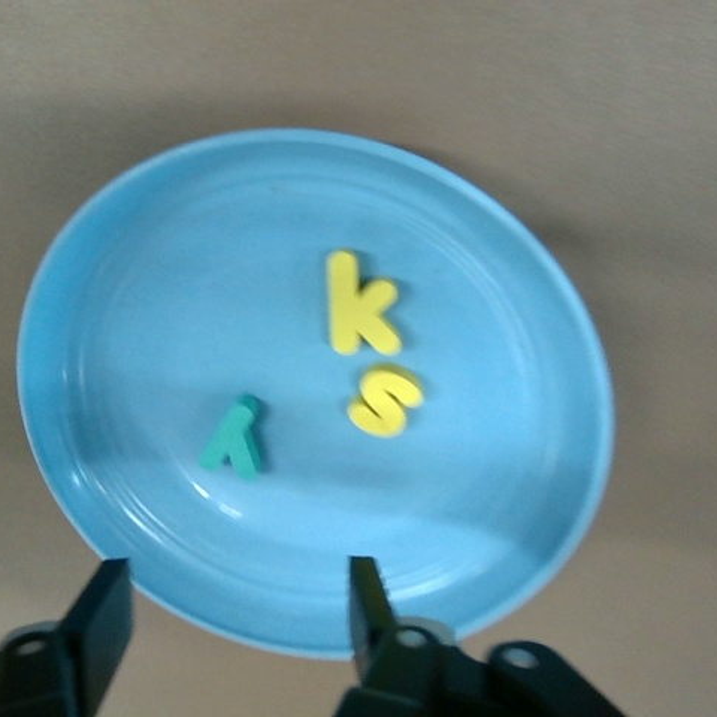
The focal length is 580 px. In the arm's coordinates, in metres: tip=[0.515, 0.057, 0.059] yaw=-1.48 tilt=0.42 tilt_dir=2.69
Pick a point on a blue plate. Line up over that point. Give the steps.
Blue plate: at (168, 299)
Where the gripper would land: (284, 462)
Offset right in the image ≈ -0.040 m
Offset up in the image ≈ 0.062 m
Image right, in the arm's axes = (cos(yaw), sin(yaw)) = (cos(-1.48), sin(-1.48)) = (0.091, -0.996)
Image up, in the arm's axes = (-sin(yaw), cos(yaw)) = (0.996, 0.091)
Move = offset right × image right + offset up × image up = -0.040 × (0.091, -0.996) + 0.062 × (0.996, 0.091) = (0.058, 0.045) m
Target = tip + move = (0.515, 0.057) + (0.058, 0.045) = (0.573, 0.102) m
Length of the move = √(0.058² + 0.045²) = 0.073 m
Lined up before the move (within 0.02 m)? 0.073 ≥ 0.02, so no
